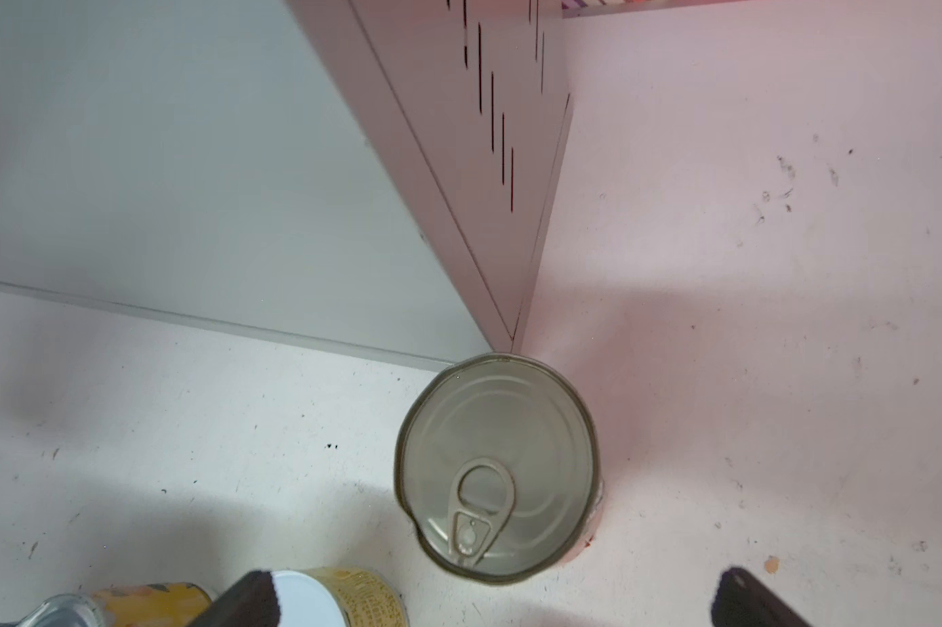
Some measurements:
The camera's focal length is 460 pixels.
Measured across, the small can at x=496, y=450 comes to 73mm.
The camera depth at the small can at x=496, y=450 is 164mm.
